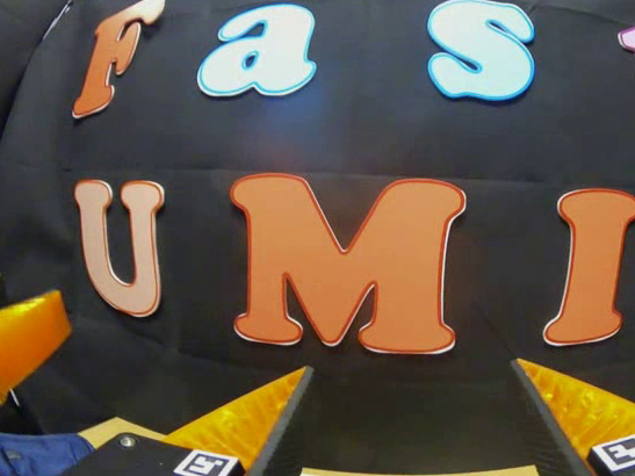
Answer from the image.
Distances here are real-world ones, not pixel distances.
Euclidean distance pixel (333, 229) to pixel (605, 271): 45.9cm.
nearest to cam (pixel (590, 309)|pixel (197, 156)): Pixel (590, 309).
depth reading for pixel (605, 271): 47.8cm.
pixel (333, 229) depth from viewpoint: 57.6cm.
z offset pixel (125, 174) from pixel (453, 223): 14.3cm.
true distance pixel (237, 308) to pixel (590, 309): 60.2cm.
pixel (125, 174)–pixel (197, 156) distance: 18.4cm.
